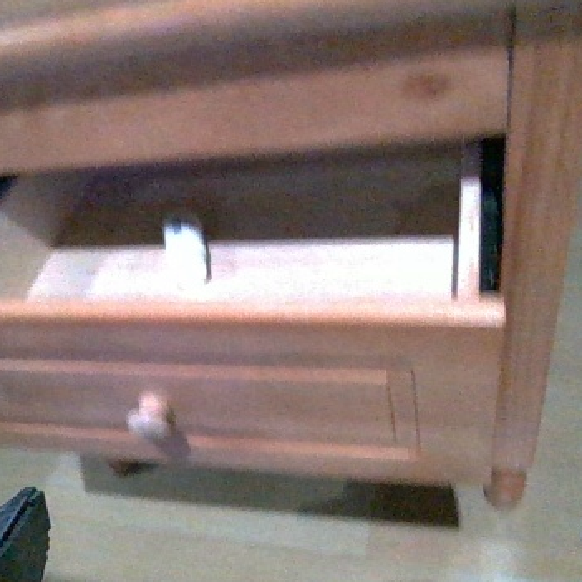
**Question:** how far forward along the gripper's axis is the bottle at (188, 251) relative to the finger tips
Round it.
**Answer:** 37 cm

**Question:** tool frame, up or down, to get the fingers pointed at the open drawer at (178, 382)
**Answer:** down

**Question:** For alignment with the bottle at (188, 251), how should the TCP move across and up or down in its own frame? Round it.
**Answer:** left by 6 cm, down by 9 cm

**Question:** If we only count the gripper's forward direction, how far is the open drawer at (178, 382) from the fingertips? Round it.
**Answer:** 24 cm

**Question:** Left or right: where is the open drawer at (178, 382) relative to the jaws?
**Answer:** left

